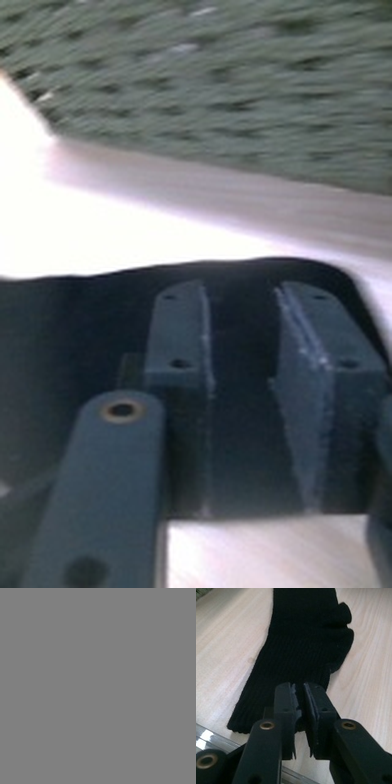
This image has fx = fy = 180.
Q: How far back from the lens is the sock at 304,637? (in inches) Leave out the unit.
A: 6.8
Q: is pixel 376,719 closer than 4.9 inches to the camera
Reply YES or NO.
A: NO
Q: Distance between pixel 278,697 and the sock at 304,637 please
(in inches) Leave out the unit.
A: 4.0
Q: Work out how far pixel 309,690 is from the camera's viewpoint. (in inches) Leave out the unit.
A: 3.7
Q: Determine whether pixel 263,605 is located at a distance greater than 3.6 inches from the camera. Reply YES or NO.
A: YES
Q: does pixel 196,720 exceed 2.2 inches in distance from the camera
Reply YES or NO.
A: YES
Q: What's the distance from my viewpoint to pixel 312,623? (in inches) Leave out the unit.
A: 7.3
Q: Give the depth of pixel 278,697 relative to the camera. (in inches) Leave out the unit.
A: 3.4
